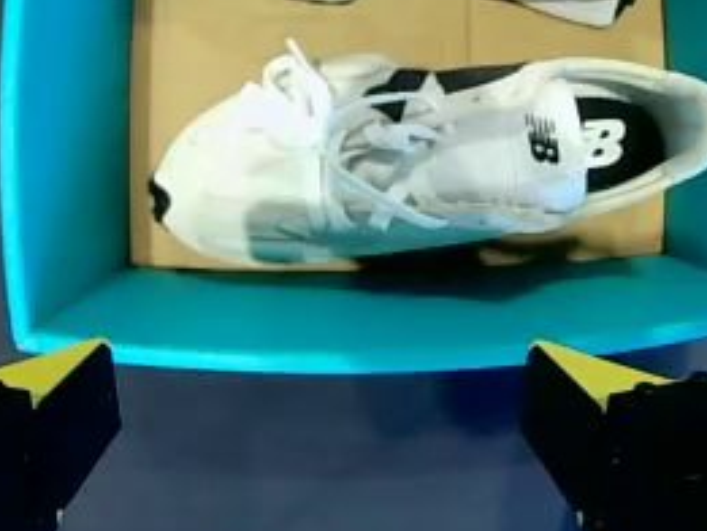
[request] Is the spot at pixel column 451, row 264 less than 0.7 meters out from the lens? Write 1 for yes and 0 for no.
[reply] 1
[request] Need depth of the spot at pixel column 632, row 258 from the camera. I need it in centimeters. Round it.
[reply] Looks like 35 centimeters.
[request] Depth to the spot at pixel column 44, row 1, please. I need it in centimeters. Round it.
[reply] It's 20 centimeters away.
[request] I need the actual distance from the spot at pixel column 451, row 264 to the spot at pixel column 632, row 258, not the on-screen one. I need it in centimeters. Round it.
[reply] About 13 centimeters, straight-line.
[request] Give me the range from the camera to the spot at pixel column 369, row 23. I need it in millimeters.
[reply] That's 315 millimeters.
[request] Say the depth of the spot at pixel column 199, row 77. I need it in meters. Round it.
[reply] Maybe 0.32 meters.
